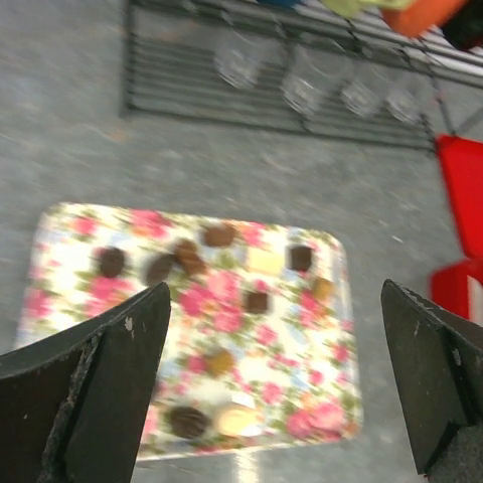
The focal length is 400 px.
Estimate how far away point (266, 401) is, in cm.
36.5
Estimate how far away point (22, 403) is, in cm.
6.4
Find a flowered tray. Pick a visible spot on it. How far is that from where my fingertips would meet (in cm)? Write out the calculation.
Where the fingertips would meet: at (275, 292), depth ≈ 14.9 cm
Flowered tray: at (295, 352), depth ≈ 39.2 cm
Ahead = object depth − fingertip depth = 39.2 − 14.9 = 24.3 cm
Right of the fingertips ≈ 1.7 cm
Down from the fingertips ≈ 9.1 cm
Distance = √(ahead² + right² + down²) = √(24.3² + 1.7² + 9.1²) = 26.0 cm
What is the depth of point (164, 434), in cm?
32.5
